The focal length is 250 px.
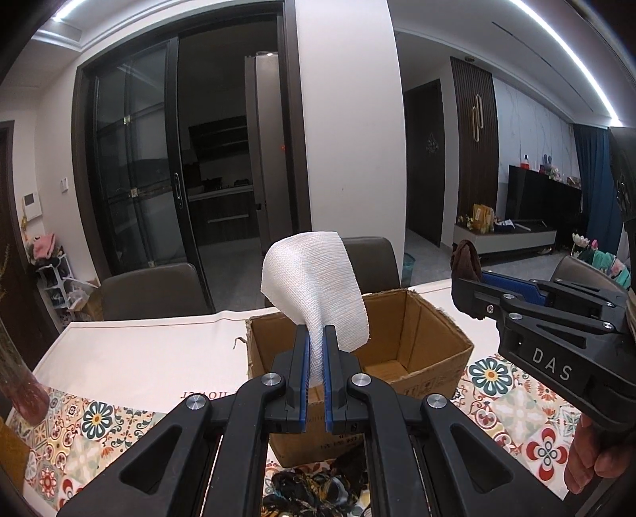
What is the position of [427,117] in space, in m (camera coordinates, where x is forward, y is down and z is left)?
(2.400, -1.919, -1.414)

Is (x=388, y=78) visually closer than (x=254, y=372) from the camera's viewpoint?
No

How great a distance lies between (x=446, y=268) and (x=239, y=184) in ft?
9.13

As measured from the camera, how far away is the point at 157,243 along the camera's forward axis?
136.4 cm

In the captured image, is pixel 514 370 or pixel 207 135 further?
pixel 207 135

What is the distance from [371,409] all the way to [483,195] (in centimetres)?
300.8

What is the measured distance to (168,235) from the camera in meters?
1.36

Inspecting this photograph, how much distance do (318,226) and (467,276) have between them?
1.26 m

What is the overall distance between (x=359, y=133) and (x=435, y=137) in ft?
6.31

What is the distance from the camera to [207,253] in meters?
3.02

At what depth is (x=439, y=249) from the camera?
2.69 m

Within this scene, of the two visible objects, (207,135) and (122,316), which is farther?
(207,135)

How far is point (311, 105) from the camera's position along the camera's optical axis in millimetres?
1080

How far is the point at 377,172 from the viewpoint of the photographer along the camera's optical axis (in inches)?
50.44

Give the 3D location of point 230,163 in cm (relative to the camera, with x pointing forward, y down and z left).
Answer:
(313.2, -153.6, 121.7)

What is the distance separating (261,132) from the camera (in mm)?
1293

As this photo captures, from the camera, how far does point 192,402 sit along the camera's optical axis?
0.07 meters
